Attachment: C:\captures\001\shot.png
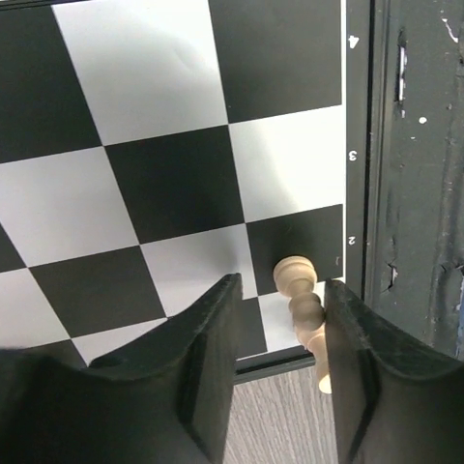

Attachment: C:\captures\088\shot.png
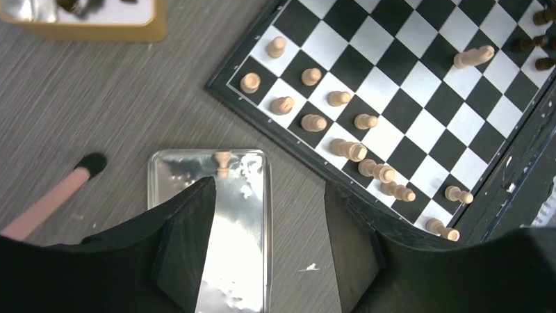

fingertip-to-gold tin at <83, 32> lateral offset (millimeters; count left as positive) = 156
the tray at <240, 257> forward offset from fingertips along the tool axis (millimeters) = 33
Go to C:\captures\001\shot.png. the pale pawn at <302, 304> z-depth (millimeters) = 142
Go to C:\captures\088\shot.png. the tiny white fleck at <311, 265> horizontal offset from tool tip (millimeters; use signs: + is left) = -46
